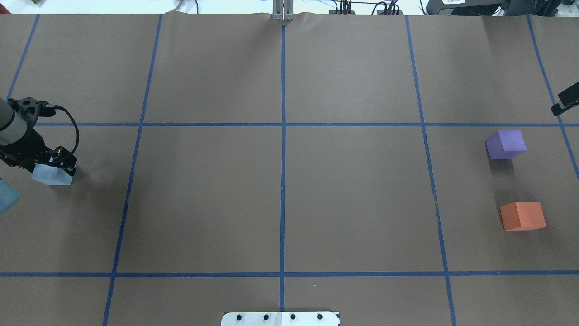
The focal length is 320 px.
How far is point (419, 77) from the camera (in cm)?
96.5
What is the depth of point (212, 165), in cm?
85.6
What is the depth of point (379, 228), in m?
0.799
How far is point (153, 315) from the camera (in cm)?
72.2
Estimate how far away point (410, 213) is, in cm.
81.8
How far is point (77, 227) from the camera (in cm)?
79.0
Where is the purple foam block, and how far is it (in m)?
(505, 144), 0.818 m
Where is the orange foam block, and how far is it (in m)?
(516, 216), 0.764 m
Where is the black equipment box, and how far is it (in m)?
(537, 7), 1.149 m
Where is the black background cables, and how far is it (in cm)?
(345, 5), 113.1 cm
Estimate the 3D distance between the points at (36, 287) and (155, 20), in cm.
82.0
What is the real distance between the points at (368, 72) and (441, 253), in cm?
55.3
